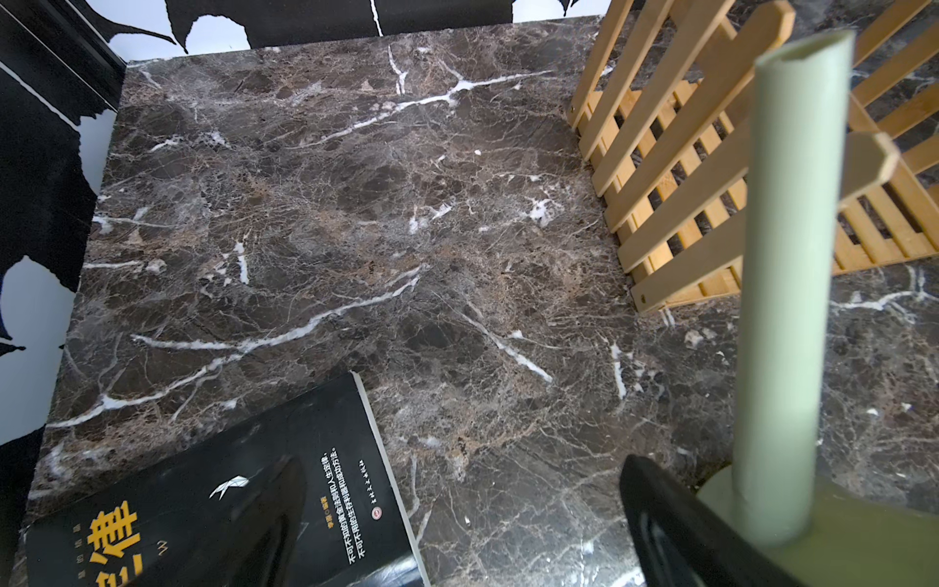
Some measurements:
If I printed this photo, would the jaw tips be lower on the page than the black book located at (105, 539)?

No.

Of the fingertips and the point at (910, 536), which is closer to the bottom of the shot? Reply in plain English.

The point at (910, 536) is closer to the bottom edge than the fingertips.

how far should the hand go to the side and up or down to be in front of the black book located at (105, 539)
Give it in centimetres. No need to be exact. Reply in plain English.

Adjust 22 centimetres to the left and 13 centimetres down.

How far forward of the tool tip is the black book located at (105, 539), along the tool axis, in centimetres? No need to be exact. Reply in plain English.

5 centimetres along the approach axis.

